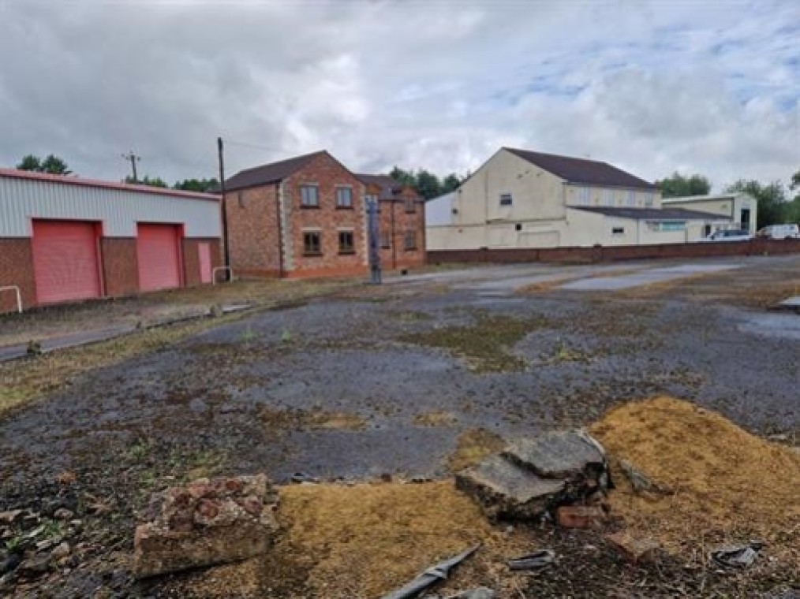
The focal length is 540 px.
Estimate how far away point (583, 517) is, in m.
3.053
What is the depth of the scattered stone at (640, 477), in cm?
342.8
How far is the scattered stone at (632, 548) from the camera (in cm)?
278.1
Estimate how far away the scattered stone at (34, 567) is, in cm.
295.5
